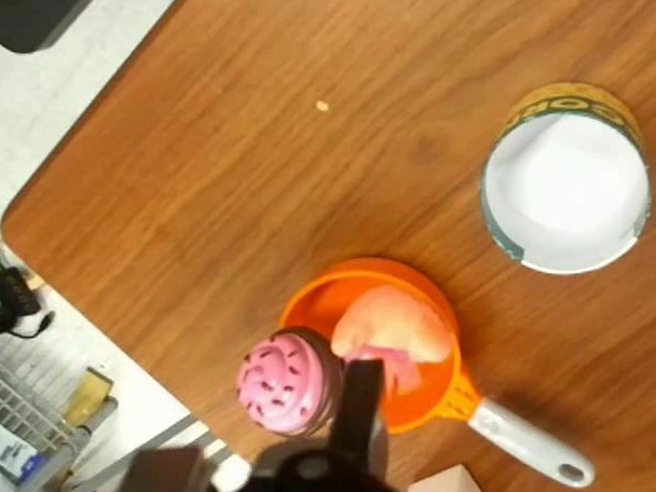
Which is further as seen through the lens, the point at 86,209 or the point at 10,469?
the point at 10,469

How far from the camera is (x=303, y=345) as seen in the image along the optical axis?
0.356m

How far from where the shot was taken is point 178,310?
17.11 inches

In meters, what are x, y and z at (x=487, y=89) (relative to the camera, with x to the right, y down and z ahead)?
(0.068, -0.067, 0.338)

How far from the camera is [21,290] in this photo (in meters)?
1.435

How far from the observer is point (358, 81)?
356 mm

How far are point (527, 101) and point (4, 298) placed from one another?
1.291 m

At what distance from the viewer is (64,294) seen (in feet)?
1.488

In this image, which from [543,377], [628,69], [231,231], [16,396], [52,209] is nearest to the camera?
[628,69]

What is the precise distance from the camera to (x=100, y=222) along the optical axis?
1.404 feet

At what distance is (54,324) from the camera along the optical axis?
57.65 inches

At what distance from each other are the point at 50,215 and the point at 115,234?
0.117 ft

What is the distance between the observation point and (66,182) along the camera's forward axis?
0.425 metres

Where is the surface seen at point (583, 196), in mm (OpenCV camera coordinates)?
(97, -19, 292)

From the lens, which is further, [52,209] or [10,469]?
[10,469]

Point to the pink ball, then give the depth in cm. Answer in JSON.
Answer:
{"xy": [279, 384], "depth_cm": 34.4}

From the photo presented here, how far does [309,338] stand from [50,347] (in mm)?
1231

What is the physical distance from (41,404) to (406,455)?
3.737 feet

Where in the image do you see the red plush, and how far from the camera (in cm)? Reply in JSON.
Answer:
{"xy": [393, 322], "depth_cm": 34.6}
